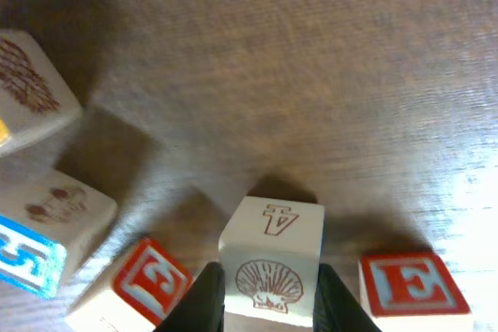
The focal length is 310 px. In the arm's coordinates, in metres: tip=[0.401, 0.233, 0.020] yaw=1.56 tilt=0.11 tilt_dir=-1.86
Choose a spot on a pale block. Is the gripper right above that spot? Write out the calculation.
Pale block: pixel (269, 242)
Going straight down, the gripper lands at: (267, 279)
Offset right in the picture ≈ 0.000 m
Offset up in the picture ≈ 0.014 m
Picture right, in the arm's axes = (cos(yaw), sin(yaw)) = (cos(1.56), sin(1.56)) = (0.011, 1.000)
Picture up, in the arm's axes = (-sin(yaw), cos(yaw)) = (-1.000, 0.011)
Move = offset right * picture right + offset up * picture up = 0.000 * (0.011, 1.000) + 0.014 * (-1.000, 0.011) = (-0.014, 0.000) m
New position = tip + move = (0.401, 0.233) + (-0.014, 0.000) = (0.387, 0.233) m
Distance to move = sqrt((-0.014)^2 + 0.000^2) = 0.014 m
Lined up (within 0.02 m)? 0.014 < 0.02, so yes
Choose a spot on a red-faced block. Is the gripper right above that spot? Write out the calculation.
Red-faced block: pixel (414, 303)
Going straight down, the gripper lands at: (267, 279)
Offset right in the picture ≈ 0.047 m
Offset up in the picture ≈ -0.009 m
Picture right, in the arm's axes = (cos(yaw), sin(yaw)) = (cos(1.56), sin(1.56)) = (0.011, 1.000)
Picture up, in the arm's axes = (-sin(yaw), cos(yaw)) = (-1.000, 0.011)
Move = offset right * picture right + offset up * picture up = 0.047 * (0.011, 1.000) + (-0.009) * (-1.000, 0.011) = (0.010, 0.047) m
New position = tip + move = (0.401, 0.233) + (0.010, 0.047) = (0.411, 0.280) m
Distance to move = sqrt(0.010^2 + 0.047^2) = 0.048 m
Lined up (within 0.02 m)? 0.048 >= 0.02, so no
